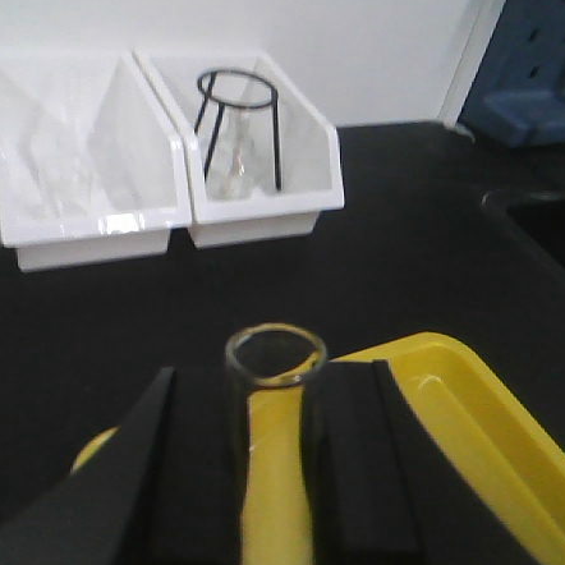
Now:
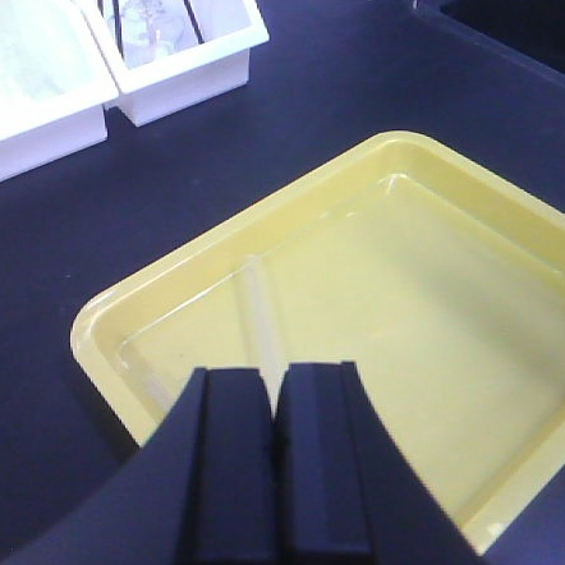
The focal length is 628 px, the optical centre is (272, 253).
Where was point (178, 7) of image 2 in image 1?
[267, 150]
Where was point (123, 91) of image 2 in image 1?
[197, 220]
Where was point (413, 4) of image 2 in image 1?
[482, 199]
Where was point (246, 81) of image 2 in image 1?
[309, 232]
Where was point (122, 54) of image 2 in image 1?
[205, 180]
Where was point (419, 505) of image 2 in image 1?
on the gripper
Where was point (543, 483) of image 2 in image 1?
out of view
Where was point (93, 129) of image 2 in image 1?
[156, 242]
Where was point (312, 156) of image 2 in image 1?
[354, 330]
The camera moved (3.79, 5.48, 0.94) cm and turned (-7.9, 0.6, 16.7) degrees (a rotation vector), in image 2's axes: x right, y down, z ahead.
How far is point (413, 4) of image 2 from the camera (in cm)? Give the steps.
In image 1: (482, 199)
Lens distortion: small
With the camera's turn undone = (482, 199) rotated by (7.9, -0.6, -16.7) degrees = (443, 52)
Parallax in y = 52 − 4 = 48 px
Pixels from centre = 52 − 253 = -201 px
Depth = (focal length × move down − pixels from centre × move ahead) ÷ parallax = (628 × 5.48 − (-201) × 0.94) ÷ 48 = (3441.44 − (-188.94)) ÷ 48 = 3630.38 ÷ 48 = 75.6 cm
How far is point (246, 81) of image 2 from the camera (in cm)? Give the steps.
In image 1: (309, 232)
Lens distortion: small
With the camera's turn undone = (309, 232) rotated by (7.9, -0.6, -16.7) degrees = (283, 137)
Parallax in y = 137 − 81 = 56 px
Pixels from centre = 137 − 253 = -116 px
Depth = (focal length × move down − pixels from centre × move ahead) ÷ parallax = (628 × 5.48 − (-116) × 0.94) ÷ 56 = (3441.44 − (-109.04)) ÷ 56 = 3550.48 ÷ 56 = 63.4 cm
